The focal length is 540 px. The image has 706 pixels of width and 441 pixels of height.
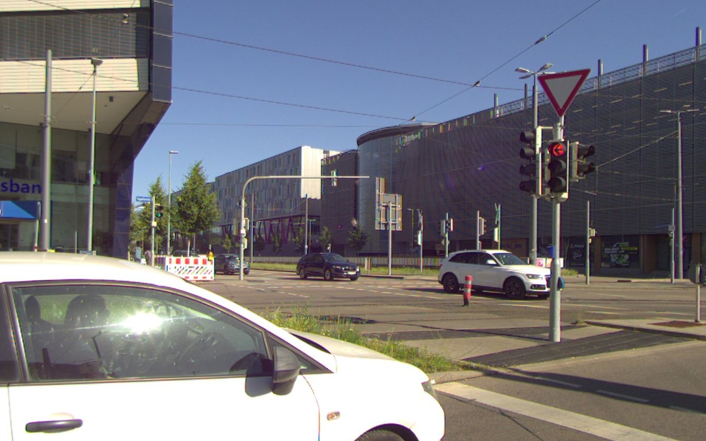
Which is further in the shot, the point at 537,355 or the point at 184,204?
the point at 184,204

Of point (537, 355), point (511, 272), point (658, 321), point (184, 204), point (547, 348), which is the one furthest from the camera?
point (184, 204)

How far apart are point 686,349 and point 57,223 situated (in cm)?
3603

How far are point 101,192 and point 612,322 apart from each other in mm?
30160

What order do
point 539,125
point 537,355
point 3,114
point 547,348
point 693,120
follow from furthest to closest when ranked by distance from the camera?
point 693,120 > point 3,114 > point 539,125 > point 547,348 > point 537,355

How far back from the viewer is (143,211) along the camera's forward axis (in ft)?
140

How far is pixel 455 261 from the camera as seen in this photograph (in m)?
21.1

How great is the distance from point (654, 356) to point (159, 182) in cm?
4143

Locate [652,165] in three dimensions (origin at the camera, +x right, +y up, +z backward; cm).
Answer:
(3298, 579, -6529)

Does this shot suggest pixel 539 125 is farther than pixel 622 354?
Yes

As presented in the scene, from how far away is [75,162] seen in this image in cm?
3144

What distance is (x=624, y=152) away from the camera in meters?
67.6

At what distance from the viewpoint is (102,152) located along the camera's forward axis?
107ft

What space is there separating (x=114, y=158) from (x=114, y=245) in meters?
5.62

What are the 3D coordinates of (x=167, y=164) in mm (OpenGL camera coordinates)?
(-13849, 3969, -39274)

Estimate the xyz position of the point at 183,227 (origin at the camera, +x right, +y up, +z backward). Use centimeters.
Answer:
(-1120, -42, -3469)

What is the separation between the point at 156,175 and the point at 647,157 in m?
54.0

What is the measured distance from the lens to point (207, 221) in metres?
35.2

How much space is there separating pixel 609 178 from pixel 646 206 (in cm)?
563

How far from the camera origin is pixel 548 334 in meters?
9.40

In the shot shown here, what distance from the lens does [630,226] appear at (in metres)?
66.8

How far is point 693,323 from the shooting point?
1103 cm

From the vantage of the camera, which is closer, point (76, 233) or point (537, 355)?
point (537, 355)
